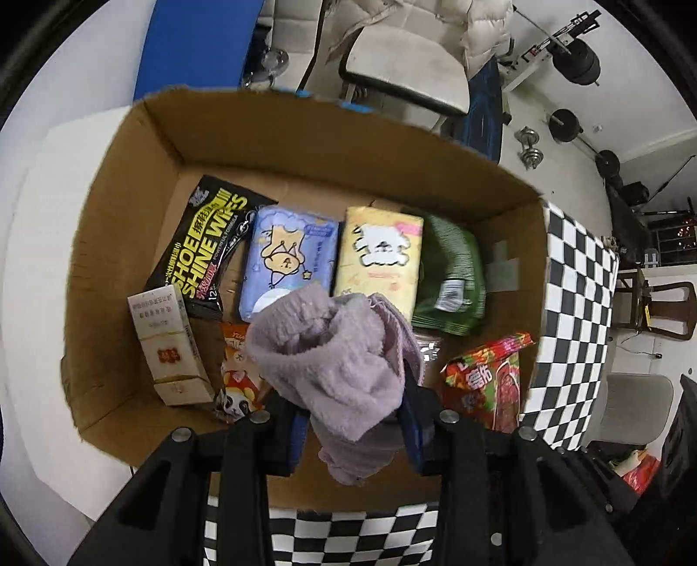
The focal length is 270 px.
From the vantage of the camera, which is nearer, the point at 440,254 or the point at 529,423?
the point at 440,254

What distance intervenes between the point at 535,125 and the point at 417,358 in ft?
6.957

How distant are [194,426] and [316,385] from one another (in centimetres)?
17.6

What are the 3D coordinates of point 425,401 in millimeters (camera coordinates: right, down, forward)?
(26, 38, 85)

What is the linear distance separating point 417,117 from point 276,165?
1172 mm

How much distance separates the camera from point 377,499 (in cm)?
13.7

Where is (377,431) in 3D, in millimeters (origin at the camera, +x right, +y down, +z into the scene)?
(10, 55, 94)

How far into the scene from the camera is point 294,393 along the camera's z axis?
81 mm

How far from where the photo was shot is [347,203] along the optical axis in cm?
24.1

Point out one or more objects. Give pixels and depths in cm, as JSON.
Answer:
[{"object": "lilac fleece cloth", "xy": [336, 370], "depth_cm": 7.7}, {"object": "cardboard box", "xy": [131, 243], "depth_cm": 16.1}]

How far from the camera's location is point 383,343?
0.091 metres

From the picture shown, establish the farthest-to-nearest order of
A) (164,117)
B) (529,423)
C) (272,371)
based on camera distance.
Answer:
(529,423) → (164,117) → (272,371)

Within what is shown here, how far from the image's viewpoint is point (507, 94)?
3.801ft

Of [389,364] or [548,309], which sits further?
[548,309]

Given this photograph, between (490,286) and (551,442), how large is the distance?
37.9cm

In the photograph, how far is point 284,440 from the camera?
7.0 cm

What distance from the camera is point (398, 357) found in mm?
90

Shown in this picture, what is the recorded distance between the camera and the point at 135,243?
0.547 feet
